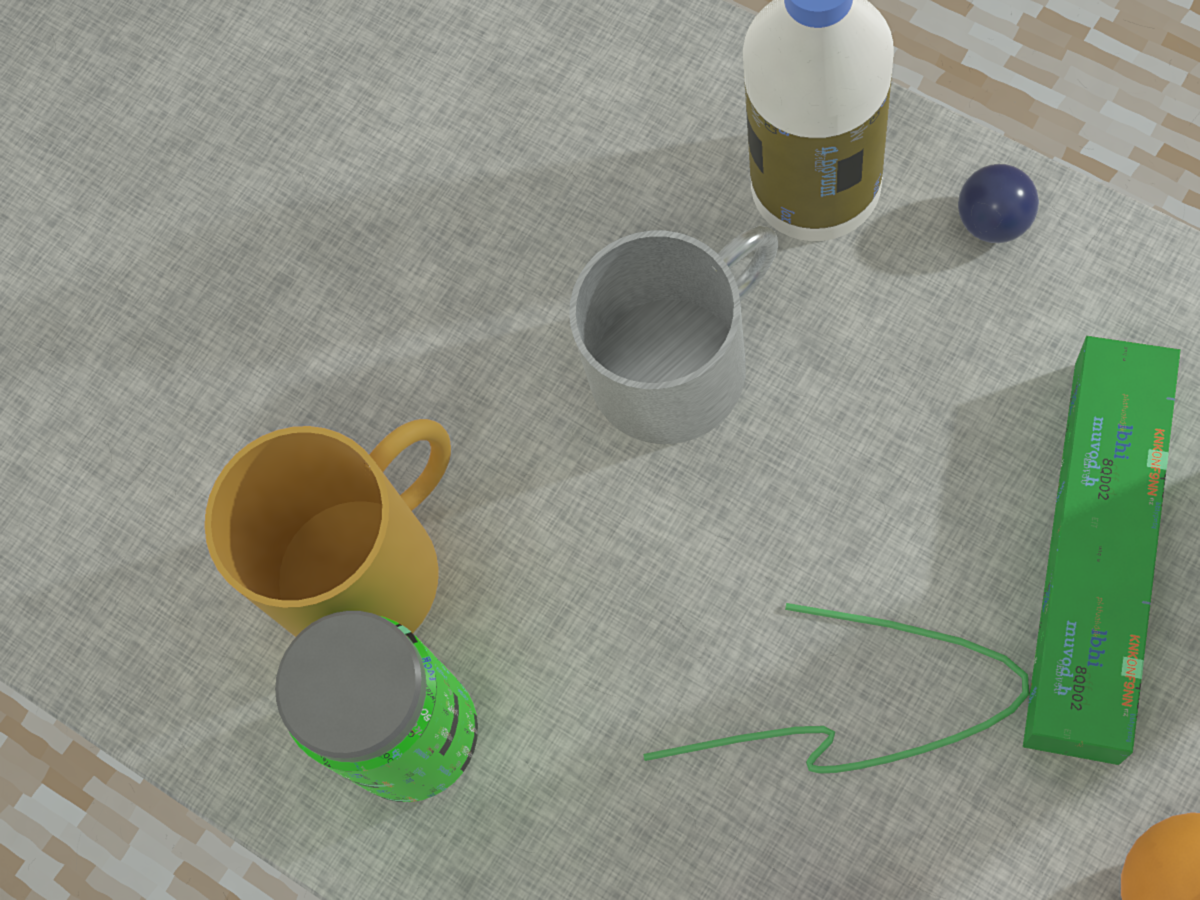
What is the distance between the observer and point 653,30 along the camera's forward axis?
38.38 inches

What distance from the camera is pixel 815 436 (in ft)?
2.927

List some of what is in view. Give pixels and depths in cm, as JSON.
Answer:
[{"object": "box", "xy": [1103, 552], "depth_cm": 81.9}, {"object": "jar", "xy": [376, 706], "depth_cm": 74.0}]

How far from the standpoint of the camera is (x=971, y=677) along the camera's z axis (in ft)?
2.776

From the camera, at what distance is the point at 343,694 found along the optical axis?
74.3 cm

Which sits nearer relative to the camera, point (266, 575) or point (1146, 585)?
point (1146, 585)

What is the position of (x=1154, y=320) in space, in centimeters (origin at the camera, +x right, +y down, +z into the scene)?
(27.7, -6.5, 89.2)

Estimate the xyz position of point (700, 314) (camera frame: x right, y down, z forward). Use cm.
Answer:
(5.2, -7.0, 91.5)

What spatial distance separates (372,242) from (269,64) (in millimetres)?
129

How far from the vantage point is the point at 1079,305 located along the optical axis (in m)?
0.899

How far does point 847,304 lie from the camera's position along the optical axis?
91.2 centimetres

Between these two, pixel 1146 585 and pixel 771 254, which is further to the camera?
pixel 771 254

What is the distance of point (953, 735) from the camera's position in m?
0.836

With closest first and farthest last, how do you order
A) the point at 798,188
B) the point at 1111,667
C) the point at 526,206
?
the point at 1111,667 < the point at 798,188 < the point at 526,206

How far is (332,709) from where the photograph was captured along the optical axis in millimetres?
742

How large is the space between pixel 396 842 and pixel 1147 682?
0.363 m

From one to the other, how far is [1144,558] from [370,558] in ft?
1.152

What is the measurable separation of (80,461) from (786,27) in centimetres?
42.9
